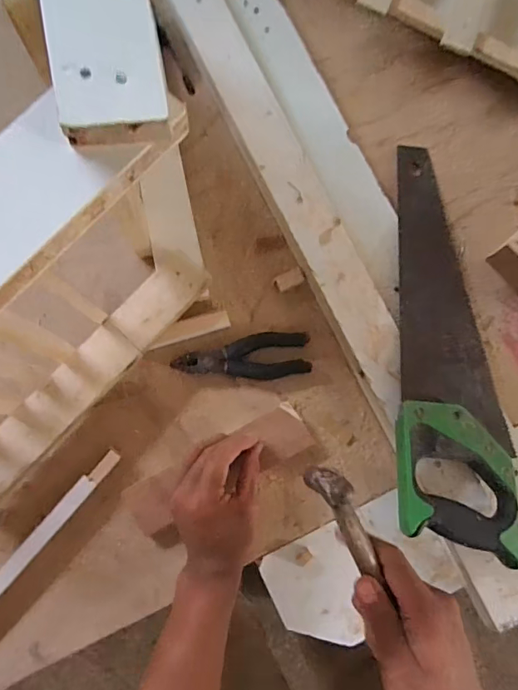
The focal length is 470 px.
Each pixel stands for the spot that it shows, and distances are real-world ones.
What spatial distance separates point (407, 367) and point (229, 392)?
18.6 centimetres

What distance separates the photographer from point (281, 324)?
1.729 ft

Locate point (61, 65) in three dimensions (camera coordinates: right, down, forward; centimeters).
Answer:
(-8.2, -11.7, 20.1)

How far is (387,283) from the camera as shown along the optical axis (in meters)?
0.509

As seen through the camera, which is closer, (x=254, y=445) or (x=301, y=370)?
(x=254, y=445)

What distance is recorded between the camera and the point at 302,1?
56.2 cm

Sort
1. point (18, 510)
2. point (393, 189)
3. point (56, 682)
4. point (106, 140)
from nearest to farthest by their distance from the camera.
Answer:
point (106, 140)
point (18, 510)
point (393, 189)
point (56, 682)

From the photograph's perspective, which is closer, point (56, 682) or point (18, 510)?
point (18, 510)

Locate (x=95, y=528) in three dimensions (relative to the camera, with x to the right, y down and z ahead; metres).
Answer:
(-0.170, 0.191, 0.486)

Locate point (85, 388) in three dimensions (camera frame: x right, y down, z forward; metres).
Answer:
(-0.173, 0.044, 0.470)

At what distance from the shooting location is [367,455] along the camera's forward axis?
0.510 metres

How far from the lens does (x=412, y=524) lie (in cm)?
41.6

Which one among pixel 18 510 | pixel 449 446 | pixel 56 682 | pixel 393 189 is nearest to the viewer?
pixel 449 446

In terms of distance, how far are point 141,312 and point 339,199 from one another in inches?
9.43

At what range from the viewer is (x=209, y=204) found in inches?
21.29

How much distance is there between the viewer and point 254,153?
513mm

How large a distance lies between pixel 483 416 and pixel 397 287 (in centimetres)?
15.7

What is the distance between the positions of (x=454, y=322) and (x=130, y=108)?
1.268ft

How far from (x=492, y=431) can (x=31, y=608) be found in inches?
19.78

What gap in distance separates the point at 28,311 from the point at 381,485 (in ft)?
1.378

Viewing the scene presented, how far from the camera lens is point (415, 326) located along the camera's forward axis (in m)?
0.483

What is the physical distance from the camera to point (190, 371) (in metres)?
0.504

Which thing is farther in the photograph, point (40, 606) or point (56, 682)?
point (56, 682)
